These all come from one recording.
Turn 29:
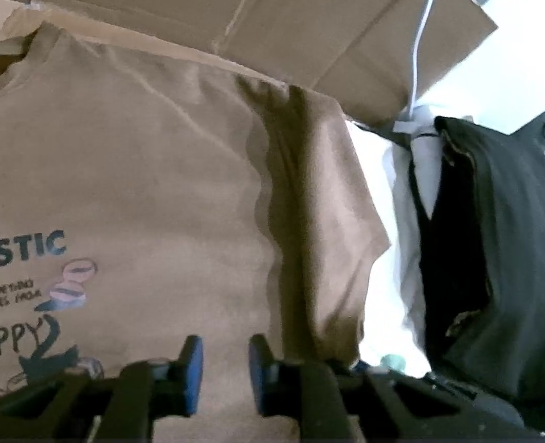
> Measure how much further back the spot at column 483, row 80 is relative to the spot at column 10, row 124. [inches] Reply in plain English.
8.5 inches.
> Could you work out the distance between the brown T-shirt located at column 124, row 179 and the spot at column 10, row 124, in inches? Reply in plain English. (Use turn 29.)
Close to 3.4 inches.
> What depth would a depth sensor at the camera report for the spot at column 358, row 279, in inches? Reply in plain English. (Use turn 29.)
Maybe 11.5 inches.
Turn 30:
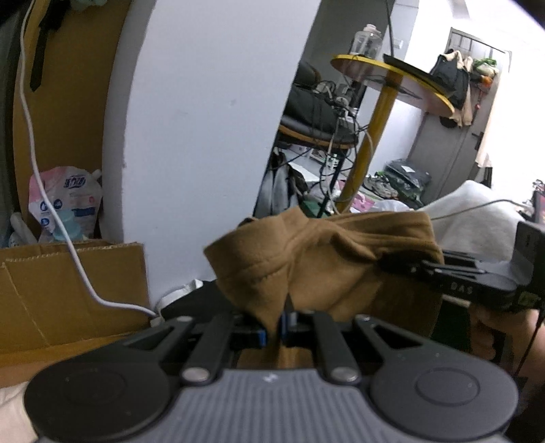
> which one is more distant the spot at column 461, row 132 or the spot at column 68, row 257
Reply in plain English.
It would be the spot at column 461, row 132.
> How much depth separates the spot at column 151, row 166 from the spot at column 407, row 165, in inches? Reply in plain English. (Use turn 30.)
Just about 67.8 inches.
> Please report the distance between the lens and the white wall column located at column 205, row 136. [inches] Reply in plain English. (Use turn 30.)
Its depth is about 12.3 inches.
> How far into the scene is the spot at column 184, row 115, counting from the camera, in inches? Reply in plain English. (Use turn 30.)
10.9 inches or so.
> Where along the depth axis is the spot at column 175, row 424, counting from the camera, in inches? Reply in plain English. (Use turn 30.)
1.6 inches.
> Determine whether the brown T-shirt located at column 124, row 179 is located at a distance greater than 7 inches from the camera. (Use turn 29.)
yes
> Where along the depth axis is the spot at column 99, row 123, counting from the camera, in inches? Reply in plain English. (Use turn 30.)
The spot at column 99, row 123 sits about 17.4 inches away.
